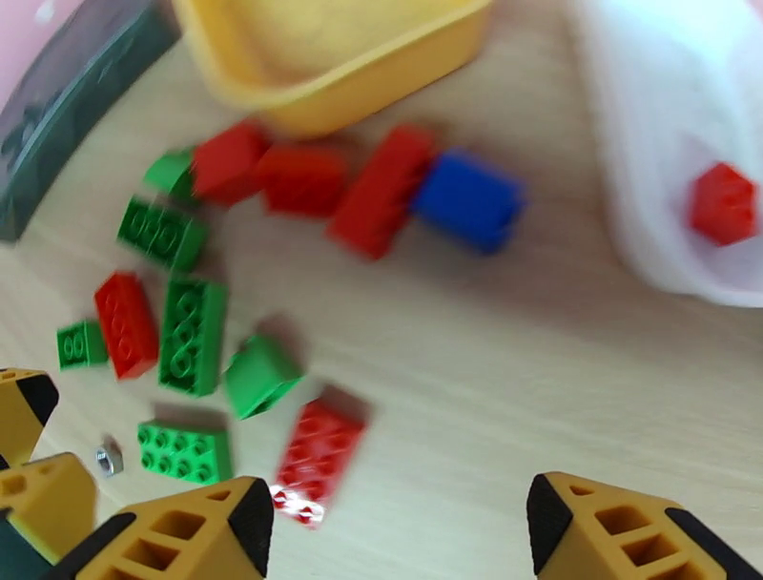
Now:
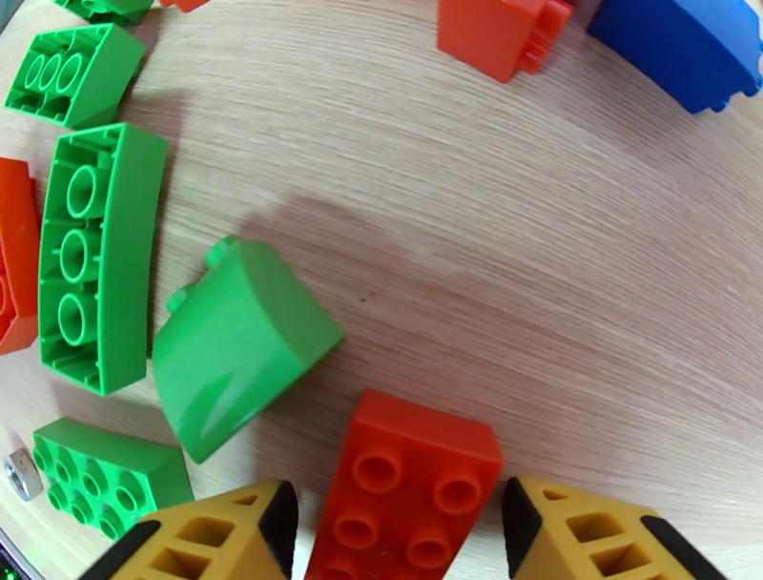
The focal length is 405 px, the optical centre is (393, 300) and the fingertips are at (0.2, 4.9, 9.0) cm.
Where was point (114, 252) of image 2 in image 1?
[206, 336]
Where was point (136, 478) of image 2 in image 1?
[206, 439]
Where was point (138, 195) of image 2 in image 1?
[216, 311]
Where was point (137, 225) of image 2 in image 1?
[215, 325]
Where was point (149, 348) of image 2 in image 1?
[216, 381]
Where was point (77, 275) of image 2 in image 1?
[186, 343]
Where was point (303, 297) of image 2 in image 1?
[285, 359]
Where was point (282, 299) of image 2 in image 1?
[275, 360]
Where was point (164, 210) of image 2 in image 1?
[225, 318]
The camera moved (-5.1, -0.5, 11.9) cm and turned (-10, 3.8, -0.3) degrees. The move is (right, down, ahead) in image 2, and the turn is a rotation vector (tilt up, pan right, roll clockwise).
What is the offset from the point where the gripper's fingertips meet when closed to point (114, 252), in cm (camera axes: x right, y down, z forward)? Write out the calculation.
Same point in image 1: (206, 336)
Lens distortion: too large to triangulate
Depth ≈ 7.4 cm
Right of the camera ≈ -6.3 cm
Down from the camera ≈ -1.1 cm
From the fingertips = (right, down, depth) − fingertips = (-6.3, -1.1, 7.4) − (0.2, 4.9, 9.0) = (-6.5, -6.0, -1.6) cm
Between the fingers? no
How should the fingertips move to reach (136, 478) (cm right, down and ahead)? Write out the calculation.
Same point in image 1: (206, 439)
Lens distortion: too large to triangulate
Depth ≈ 8.1 cm
Right of the camera ≈ -6.8 cm
Down from the camera ≈ 4.7 cm
From the fingertips = (right, down, depth) − fingertips = (-6.8, 4.7, 8.1) − (0.2, 4.9, 9.0) = (-7.0, -0.2, -0.9) cm
Between the fingers? no
